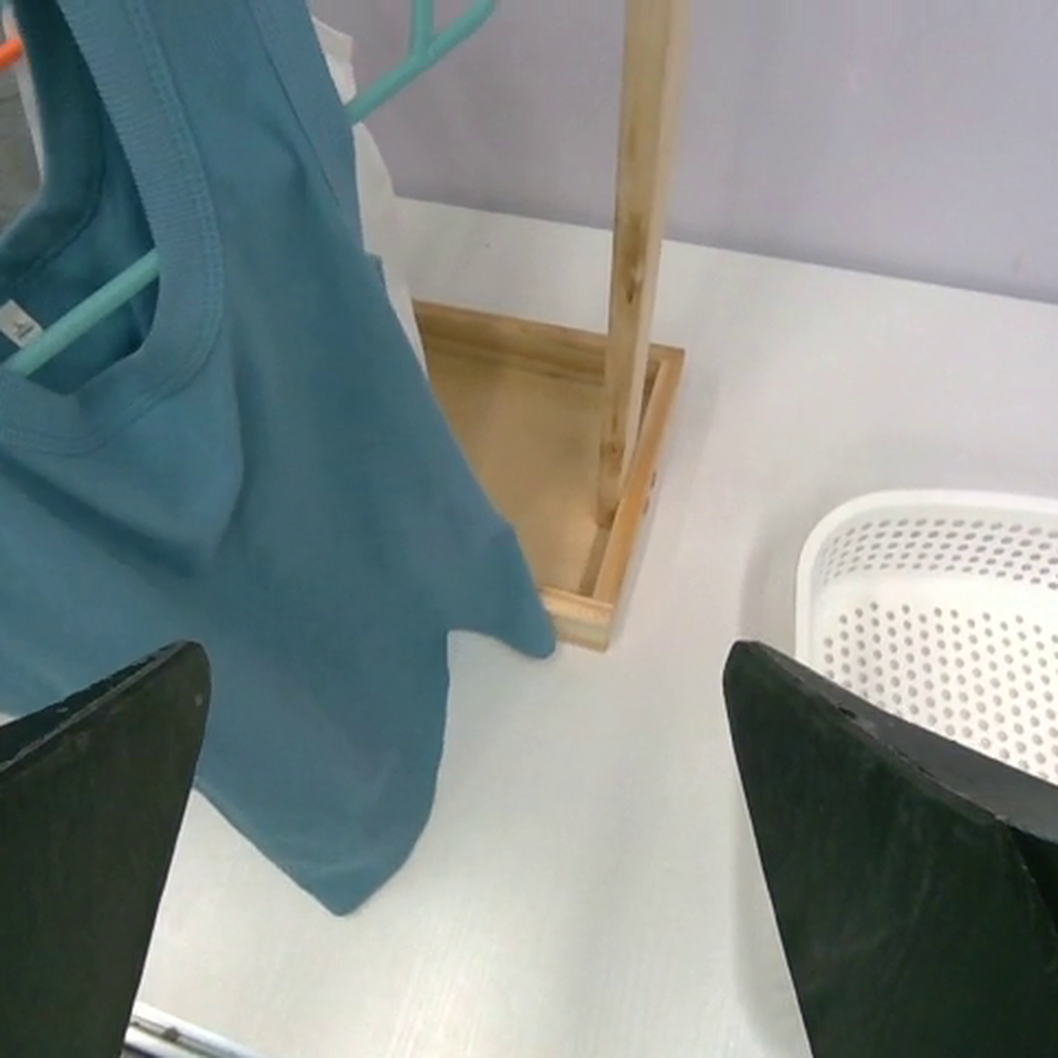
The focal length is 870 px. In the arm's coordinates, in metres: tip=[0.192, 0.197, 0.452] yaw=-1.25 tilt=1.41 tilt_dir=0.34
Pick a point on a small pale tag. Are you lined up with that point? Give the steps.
Small pale tag: pixel (12, 320)
Spot straight below the gripper: (539, 934)
Gap right in the image ≈ -0.134 m
Gap up in the image ≈ 0.119 m
Image right, in the arm's axes = (cos(yaw), sin(yaw)) = (cos(-1.25), sin(-1.25)) = (0.315, -0.949)
Image up, in the arm's axes = (-sin(yaw), cos(yaw)) = (0.949, 0.315)
Move = gap right * image right + gap up * image up = -0.134 * (0.315, -0.949) + 0.119 * (0.949, 0.315) = (0.071, 0.165) m
Target = tip + move = (0.192, 0.197) + (0.071, 0.165) = (0.263, 0.362) m
Distance to move = sqrt(0.071^2 + 0.165^2) = 0.180 m
Lined up (within 0.02 m)? 0.180 >= 0.02, so no
